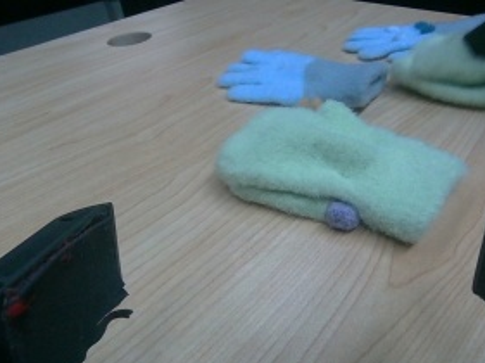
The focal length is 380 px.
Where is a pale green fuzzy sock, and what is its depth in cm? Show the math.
Location: (306, 159)
Edge pixels: (235, 135), (447, 196)
Apparent size = √((447 - 235)² + (196 - 135)²) = 221 px
Actual size ≈ 10.7 cm
Depth = focal length · actual size / apparent size = 380 · 10.7 / 221 = 18.4 cm
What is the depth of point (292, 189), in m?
0.178
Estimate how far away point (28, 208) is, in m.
0.203
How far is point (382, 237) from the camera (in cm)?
17.0
